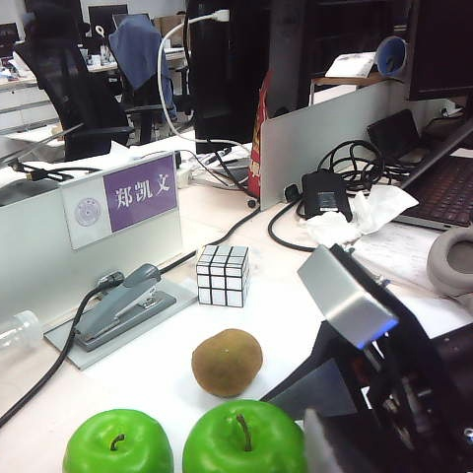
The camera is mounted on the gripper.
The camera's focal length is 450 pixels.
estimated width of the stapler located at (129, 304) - 50 millimeters
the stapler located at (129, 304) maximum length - 109 millimeters
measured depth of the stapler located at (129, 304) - 531 millimeters
